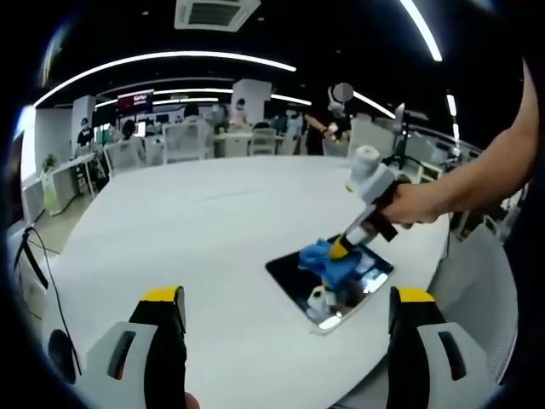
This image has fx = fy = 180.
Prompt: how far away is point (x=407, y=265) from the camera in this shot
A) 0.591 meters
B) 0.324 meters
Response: B

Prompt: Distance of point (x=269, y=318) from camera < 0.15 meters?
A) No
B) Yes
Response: A

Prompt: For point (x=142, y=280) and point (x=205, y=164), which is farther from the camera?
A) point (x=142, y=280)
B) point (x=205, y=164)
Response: B

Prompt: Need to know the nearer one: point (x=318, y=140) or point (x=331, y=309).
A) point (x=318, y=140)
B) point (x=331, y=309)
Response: B

